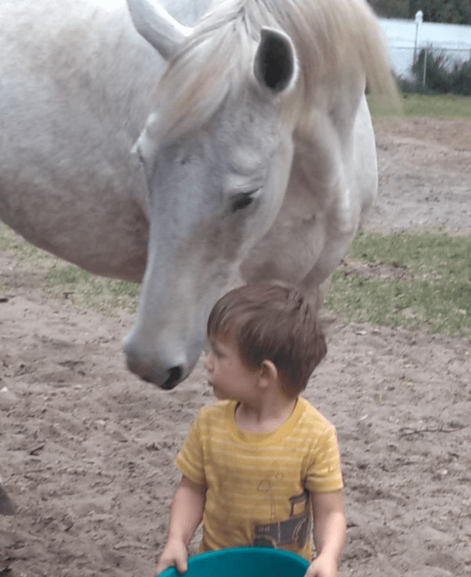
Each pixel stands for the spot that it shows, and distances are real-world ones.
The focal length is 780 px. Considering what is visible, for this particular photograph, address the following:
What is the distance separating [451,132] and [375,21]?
11.3 m

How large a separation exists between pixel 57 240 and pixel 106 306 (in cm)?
232

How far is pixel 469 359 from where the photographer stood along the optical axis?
423 centimetres

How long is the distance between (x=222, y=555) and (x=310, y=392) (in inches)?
86.8

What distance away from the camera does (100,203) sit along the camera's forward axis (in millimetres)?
2381

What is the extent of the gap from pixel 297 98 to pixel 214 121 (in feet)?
0.87

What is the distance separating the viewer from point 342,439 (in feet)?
10.6

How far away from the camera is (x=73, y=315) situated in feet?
15.3

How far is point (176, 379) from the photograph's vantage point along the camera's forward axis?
1.83 meters

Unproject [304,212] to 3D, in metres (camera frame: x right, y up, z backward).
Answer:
(0.20, 0.22, -2.24)

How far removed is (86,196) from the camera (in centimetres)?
238

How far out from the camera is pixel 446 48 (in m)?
24.6

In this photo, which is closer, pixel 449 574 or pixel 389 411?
pixel 449 574

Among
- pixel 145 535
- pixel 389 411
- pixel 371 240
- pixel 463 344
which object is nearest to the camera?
pixel 145 535

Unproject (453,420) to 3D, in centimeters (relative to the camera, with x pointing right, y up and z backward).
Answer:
(97, -59, -348)

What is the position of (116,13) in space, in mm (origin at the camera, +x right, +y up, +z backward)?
(-357, 825, -2330)

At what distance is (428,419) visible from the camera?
3.48 metres

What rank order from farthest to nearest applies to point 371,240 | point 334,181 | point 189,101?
1. point 371,240
2. point 334,181
3. point 189,101

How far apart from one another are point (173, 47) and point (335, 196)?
691mm

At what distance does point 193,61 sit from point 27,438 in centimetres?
202

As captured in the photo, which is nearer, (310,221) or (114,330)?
(310,221)

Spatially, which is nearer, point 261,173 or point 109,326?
point 261,173

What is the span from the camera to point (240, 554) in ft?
5.00
